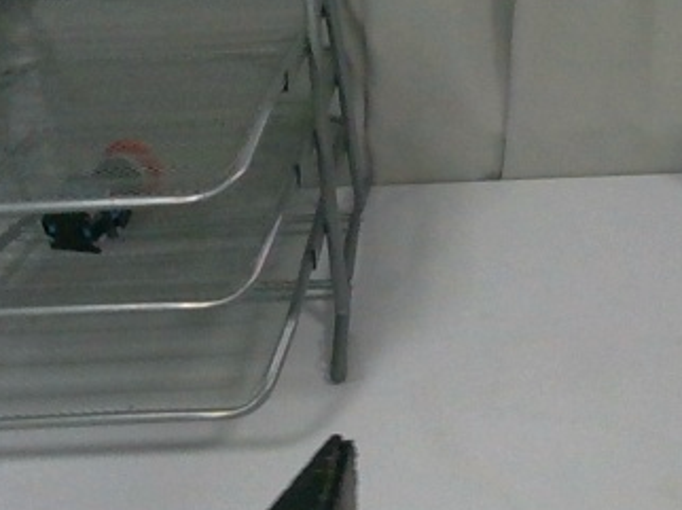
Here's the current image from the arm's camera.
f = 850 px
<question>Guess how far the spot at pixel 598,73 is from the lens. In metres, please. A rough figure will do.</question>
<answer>Approximately 0.68 m.</answer>
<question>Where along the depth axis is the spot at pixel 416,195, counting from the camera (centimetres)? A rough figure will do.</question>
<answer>I'd say 74 cm.</answer>
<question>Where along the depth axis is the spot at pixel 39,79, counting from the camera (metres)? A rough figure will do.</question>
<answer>Depth: 0.70 m.</answer>
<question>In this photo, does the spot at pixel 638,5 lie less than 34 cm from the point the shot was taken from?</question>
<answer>no</answer>
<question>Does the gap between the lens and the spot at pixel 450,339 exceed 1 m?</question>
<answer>no</answer>
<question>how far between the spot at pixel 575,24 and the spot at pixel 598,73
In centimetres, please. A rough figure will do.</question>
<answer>Roughly 5 cm in a straight line.</answer>
